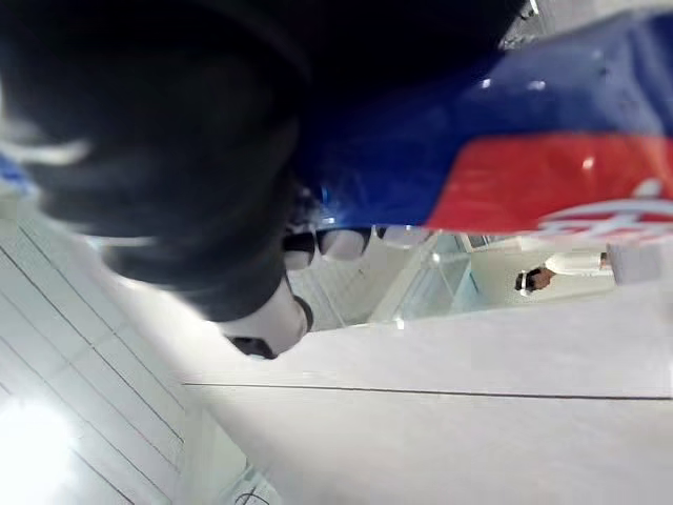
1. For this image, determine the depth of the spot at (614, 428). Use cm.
That's 52.8 cm.
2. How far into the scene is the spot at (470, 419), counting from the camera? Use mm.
Somewhere near 708 mm.
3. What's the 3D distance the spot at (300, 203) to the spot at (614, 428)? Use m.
Close to 0.723 m.
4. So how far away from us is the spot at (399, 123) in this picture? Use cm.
The camera is 6.5 cm from the spot at (399, 123).
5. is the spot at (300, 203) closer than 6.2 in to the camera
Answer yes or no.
Yes.
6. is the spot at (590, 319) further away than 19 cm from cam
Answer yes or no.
Yes.
